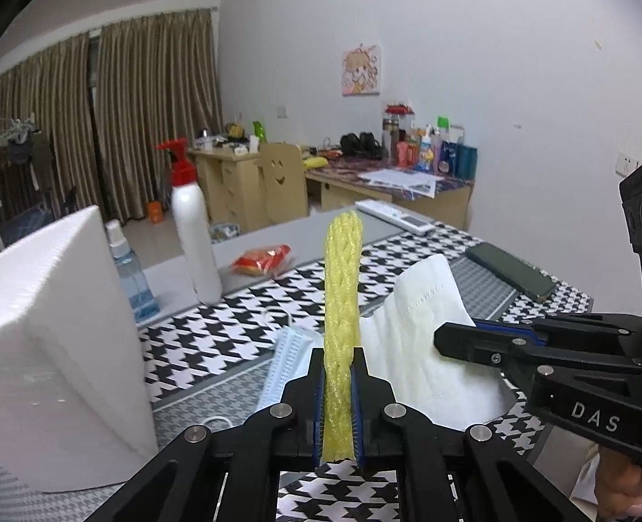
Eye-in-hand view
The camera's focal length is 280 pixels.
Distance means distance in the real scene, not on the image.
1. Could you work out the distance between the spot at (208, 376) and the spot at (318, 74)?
Roughly 193.6 cm.
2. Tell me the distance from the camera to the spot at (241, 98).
Close to 261.4 cm.
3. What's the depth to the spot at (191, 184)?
Close to 27.9 cm.
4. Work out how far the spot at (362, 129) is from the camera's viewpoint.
Around 148.5 cm.
